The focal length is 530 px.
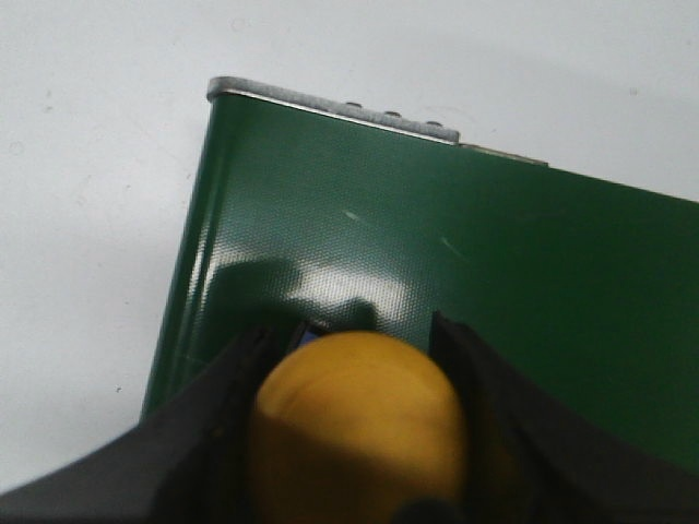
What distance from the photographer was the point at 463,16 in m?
0.257

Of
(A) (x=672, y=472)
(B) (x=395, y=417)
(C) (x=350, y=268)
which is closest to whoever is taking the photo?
(A) (x=672, y=472)

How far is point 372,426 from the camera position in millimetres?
92

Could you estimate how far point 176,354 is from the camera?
0.156 m

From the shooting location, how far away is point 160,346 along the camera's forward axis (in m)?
0.159

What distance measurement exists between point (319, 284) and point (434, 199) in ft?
0.150

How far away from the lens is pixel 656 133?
0.268m

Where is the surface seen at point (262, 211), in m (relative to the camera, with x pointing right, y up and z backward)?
(-0.027, 0.008, -0.163)

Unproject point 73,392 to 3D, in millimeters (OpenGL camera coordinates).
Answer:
(-109, -61, -213)

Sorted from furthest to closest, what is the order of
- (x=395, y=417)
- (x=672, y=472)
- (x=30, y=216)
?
(x=30, y=216), (x=395, y=417), (x=672, y=472)

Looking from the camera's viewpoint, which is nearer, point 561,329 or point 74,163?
point 561,329

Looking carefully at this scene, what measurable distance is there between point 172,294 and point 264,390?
0.073 meters

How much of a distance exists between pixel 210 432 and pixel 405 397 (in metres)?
0.034

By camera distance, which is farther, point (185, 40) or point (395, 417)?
point (185, 40)

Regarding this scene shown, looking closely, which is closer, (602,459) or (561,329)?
(602,459)

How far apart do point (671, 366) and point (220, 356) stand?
6.00 inches

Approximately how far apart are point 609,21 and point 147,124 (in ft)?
0.746

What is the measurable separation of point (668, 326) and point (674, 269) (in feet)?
0.064

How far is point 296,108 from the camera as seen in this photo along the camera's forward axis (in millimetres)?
166

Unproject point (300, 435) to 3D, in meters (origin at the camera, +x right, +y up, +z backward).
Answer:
(-0.009, -0.034, -0.093)

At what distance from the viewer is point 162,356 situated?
0.157 m

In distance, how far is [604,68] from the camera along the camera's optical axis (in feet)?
0.875

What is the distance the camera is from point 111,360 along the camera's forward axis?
217 mm
